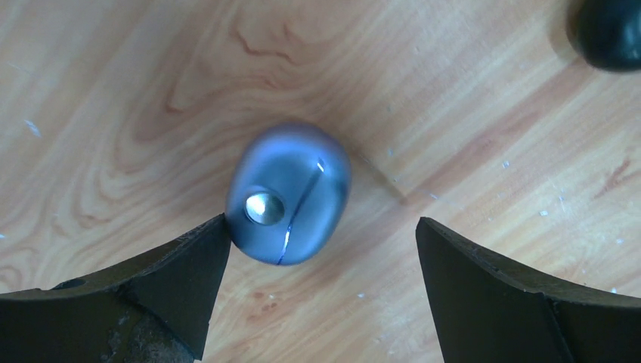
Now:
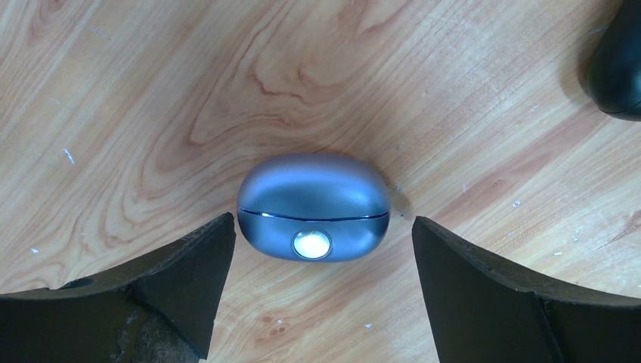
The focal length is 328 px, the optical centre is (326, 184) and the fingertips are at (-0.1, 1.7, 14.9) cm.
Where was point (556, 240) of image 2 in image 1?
[542, 200]
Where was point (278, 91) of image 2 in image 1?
[263, 50]
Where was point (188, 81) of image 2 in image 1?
[165, 39]
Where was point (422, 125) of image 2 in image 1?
[414, 85]
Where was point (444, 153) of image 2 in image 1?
[436, 114]
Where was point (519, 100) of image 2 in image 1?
[509, 56]
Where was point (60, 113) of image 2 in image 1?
[20, 78]
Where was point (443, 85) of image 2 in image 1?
[434, 41]
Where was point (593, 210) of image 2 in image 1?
[577, 169]
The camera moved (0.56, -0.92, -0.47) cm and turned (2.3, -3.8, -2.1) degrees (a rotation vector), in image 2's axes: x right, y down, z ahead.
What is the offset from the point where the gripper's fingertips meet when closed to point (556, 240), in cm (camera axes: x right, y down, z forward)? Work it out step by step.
In image 1: (542, 200)
Lens distortion: small
Without the rotation = (542, 200) rotated by (-2.3, 3.8, 2.1) degrees = (574, 223)
Disparity in x = 574 - 556 = 18 px
Pixels from centre = 574 - 326 = 248 px
Depth = (focal length * move right - pixels from centre * move ahead) / disparity = (328 * 0.56 - 248 * (-0.47)) / 18 = (183.68 - (-116.56)) / 18 = 300.24 / 18 = 16.7 cm
Right of the camera ≈ 11.9 cm
Down from the camera ≈ 2.9 cm
Offset = (right, down, depth) - fingertips = (11.9, 2.9, 16.7) - (-0.1, 1.7, 14.9) = (12.0, 1.2, 1.8) cm
Would the fingertips close on that exact spot? no
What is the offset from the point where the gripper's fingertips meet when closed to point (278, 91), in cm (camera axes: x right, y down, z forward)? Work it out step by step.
In image 1: (263, 50)
Lens distortion: small
Without the rotation = (263, 50) rotated by (-2.3, 3.8, 2.1) degrees = (291, 65)
Disparity in y = 65 - 91 = -26 px
Pixels from centre = 65 - 184 = -119 px
Depth = (focal length * move down - pixels from centre * move ahead) / disparity = (328 * (-0.92) - (-119) * (-0.47)) / (-26) = (-301.76 - 55.93) / (-26) = -357.69 / (-26) = 13.8 cm
Right of the camera = (x - centre x) * depth / focal length = (278 - 326) * 13.8 / 328 = -2.0 cm
Down from the camera = (y - centre y) * depth / focal length = (91 - 184) * 13.8 / 328 = -3.9 cm
Offset = (right, down, depth) - fingertips = (-2.0, -3.9, 13.8) - (-0.1, 1.7, 14.9) = (-1.9, -5.6, -1.1) cm
Would the fingertips close on that exact spot? no
